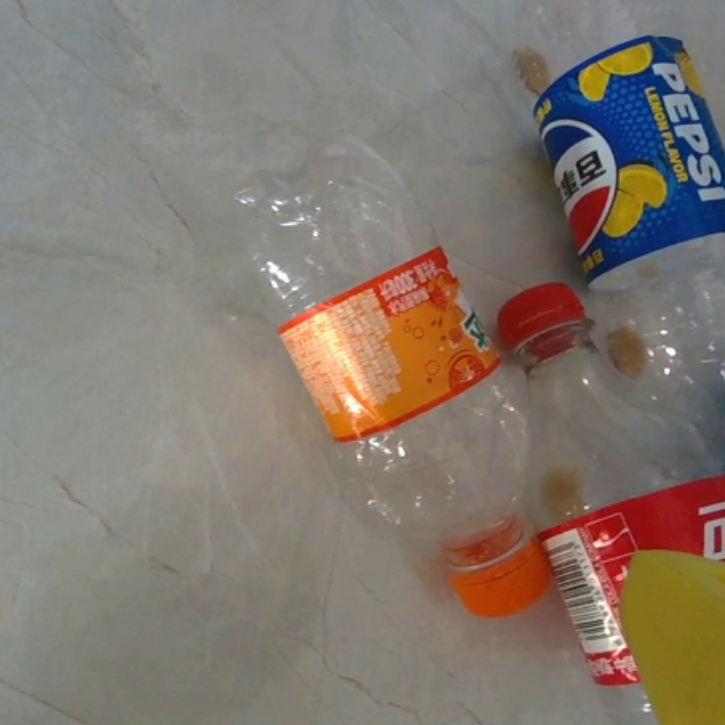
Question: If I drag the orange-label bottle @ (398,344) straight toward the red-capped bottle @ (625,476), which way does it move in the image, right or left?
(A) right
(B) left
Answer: (A) right

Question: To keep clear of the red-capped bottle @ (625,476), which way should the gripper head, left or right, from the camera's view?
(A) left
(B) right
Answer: (A) left

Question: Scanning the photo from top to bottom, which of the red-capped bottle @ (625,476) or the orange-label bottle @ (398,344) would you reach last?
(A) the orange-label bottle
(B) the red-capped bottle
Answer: (B) the red-capped bottle

